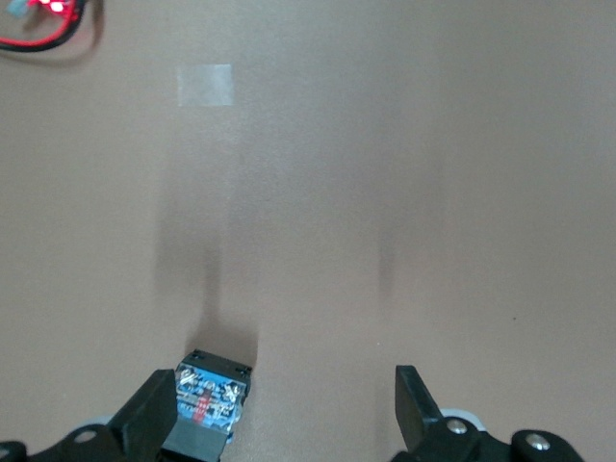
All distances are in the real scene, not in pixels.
The vector from point (374, 320) to point (148, 253) has a length of 0.128 m.
Between point (132, 28) and point (248, 348), the distance is 0.188 m.
The estimated distance from point (597, 348) to point (51, 89) is 0.341 m.
The camera's distance to point (51, 89) comes out to 0.199 m.
The z-distance from the camera to point (132, 28) is 0.205 m.
